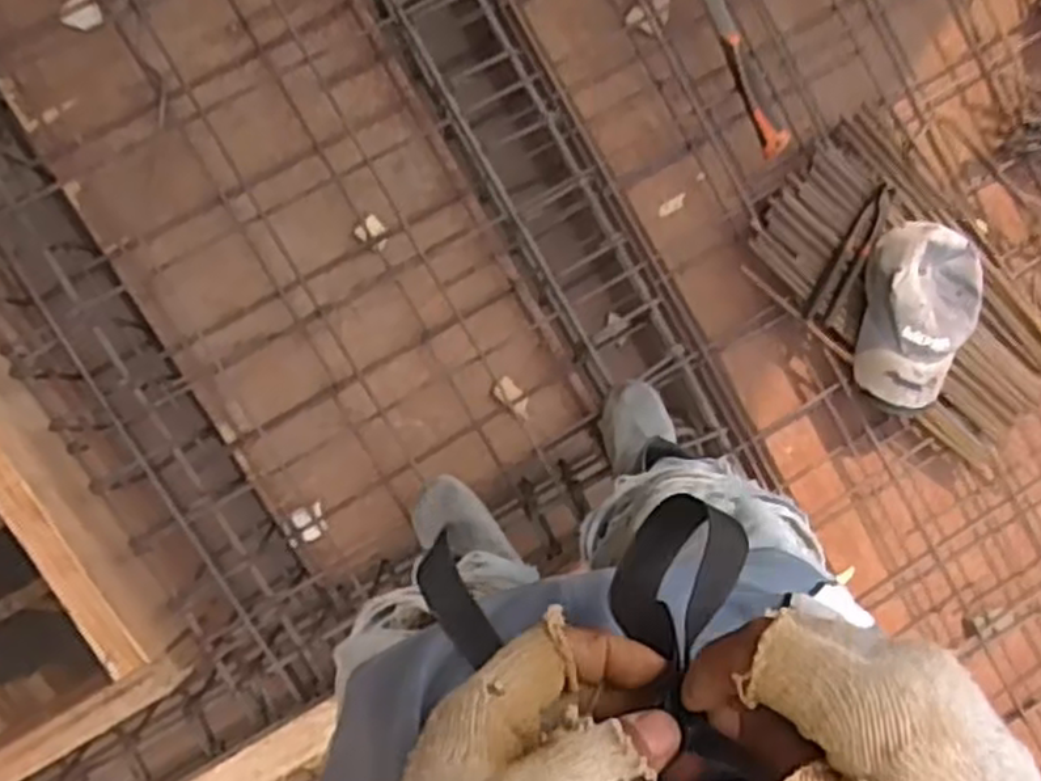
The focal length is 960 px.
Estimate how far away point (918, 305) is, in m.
1.395
